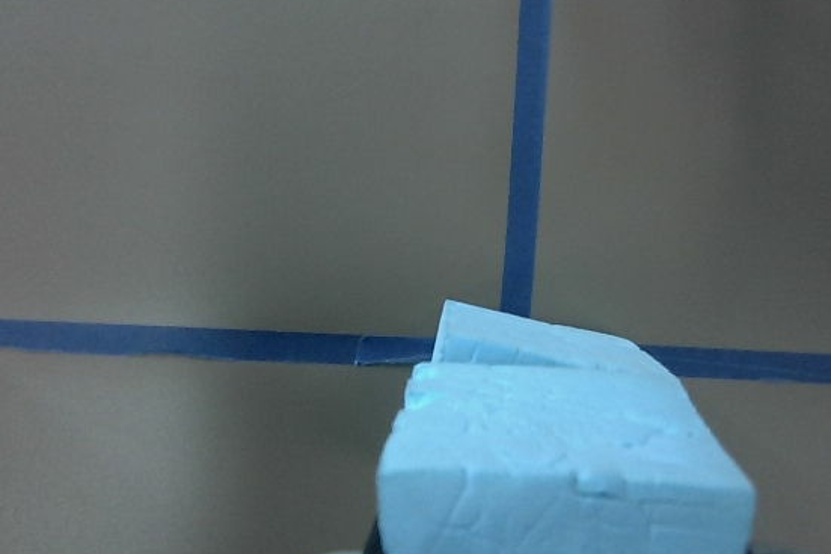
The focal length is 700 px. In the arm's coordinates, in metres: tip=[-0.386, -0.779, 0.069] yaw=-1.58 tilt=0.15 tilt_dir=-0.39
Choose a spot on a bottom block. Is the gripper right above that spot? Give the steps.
Bottom block: at (527, 340)
Going straight down, the gripper lands at: (540, 508)
Error right in the picture ≈ 0.003 m
Error up in the picture ≈ 0.035 m
Picture right, in the arm's axes = (cos(yaw), sin(yaw)) = (cos(-1.58), sin(-1.58)) = (-0.009, -1.000)
Picture up, in the arm's axes = (-sin(yaw), cos(yaw)) = (1.000, -0.009)
Move = error right · picture right + error up · picture up = 0.003 · (-0.009, -1.000) + 0.035 · (1.000, -0.009) = (0.035, -0.003) m
Target = tip + move = (-0.386, -0.779) + (0.035, -0.003) = (-0.351, -0.782) m
Distance to move = √(0.035² + (-0.003)²) = 0.035 m
Lined up (within 0.02 m)? 0.035 ≥ 0.02, so no
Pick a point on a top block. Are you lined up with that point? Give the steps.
Top block: at (566, 497)
Going straight down, the gripper lands at: (540, 508)
Error right in the picture ≈ 0.001 m
Error up in the picture ≈ 0.015 m
Picture right, in the arm's axes = (cos(yaw), sin(yaw)) = (cos(-1.58), sin(-1.58)) = (-0.009, -1.000)
Picture up, in the arm's axes = (-sin(yaw), cos(yaw)) = (1.000, -0.009)
Move = error right · picture right + error up · picture up = 0.001 · (-0.009, -1.000) + 0.015 · (1.000, -0.009) = (0.015, -0.001) m
Target = tip + move = (-0.386, -0.779) + (0.015, -0.001) = (-0.371, -0.780) m
Distance to move = √(0.015² + (-0.001)²) = 0.015 m
Lined up (within 0.02 m)? 0.015 < 0.02, so yes
